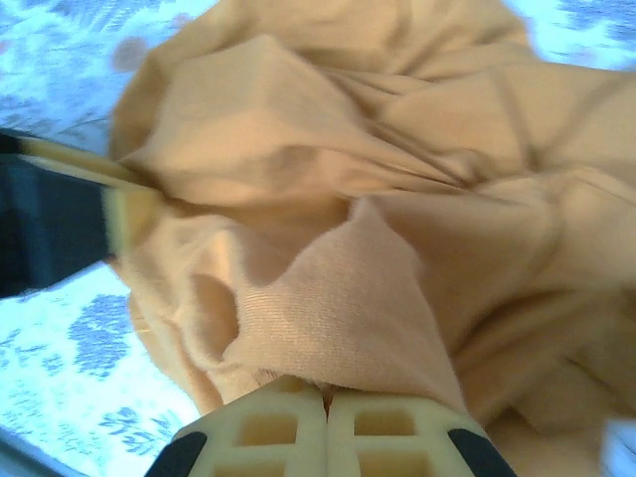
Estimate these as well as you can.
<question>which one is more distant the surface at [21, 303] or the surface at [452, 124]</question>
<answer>the surface at [21, 303]</answer>
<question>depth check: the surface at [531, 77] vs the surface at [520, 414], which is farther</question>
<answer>the surface at [531, 77]</answer>
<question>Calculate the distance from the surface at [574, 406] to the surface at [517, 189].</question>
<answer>0.102 meters</answer>
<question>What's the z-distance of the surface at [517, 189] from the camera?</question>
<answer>0.186 meters</answer>
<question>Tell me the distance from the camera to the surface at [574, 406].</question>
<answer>0.172 meters</answer>
